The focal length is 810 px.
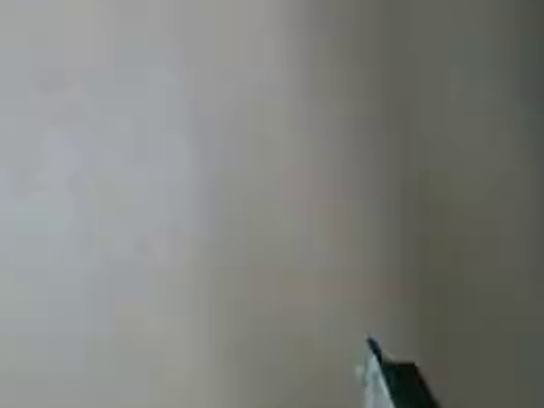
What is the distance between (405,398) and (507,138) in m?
0.481

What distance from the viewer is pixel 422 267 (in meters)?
0.611

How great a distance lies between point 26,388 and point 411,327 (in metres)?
0.293

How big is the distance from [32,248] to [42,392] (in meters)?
0.118

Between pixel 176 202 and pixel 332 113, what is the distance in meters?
0.127

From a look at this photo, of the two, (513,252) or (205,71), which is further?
(513,252)

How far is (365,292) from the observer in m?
0.614

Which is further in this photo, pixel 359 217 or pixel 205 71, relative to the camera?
pixel 359 217

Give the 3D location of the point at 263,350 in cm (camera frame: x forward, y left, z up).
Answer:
(62.3, 0.8, -10.8)

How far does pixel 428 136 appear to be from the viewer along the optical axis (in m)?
0.577

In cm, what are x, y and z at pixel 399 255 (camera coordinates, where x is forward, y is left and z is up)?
(60.6, -9.0, -3.5)

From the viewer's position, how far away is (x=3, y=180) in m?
0.558

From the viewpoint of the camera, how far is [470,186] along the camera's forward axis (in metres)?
0.593

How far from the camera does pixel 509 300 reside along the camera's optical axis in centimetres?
62.7

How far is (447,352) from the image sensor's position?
0.637 m

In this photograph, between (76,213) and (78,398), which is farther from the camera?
(78,398)

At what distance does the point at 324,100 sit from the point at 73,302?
0.769 ft

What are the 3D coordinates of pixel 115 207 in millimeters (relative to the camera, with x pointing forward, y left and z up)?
(573, 112, -2)

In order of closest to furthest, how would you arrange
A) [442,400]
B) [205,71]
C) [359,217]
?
[205,71] → [359,217] → [442,400]

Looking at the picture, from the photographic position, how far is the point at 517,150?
587 mm

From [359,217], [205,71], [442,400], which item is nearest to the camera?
[205,71]

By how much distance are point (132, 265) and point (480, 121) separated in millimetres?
266

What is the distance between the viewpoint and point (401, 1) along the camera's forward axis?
1.779 feet
